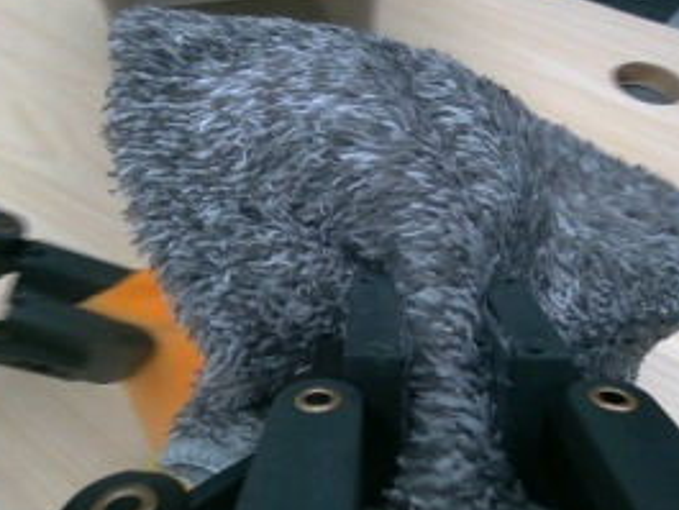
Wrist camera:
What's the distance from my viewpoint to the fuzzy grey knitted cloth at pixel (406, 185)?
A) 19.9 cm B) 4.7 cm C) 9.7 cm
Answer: C
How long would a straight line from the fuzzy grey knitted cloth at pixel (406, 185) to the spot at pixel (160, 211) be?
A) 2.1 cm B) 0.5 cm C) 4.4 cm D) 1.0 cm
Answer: C
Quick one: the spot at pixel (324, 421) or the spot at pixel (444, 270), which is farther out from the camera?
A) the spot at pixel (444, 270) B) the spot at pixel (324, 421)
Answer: A
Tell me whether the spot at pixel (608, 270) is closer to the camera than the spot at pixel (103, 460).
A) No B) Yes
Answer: B
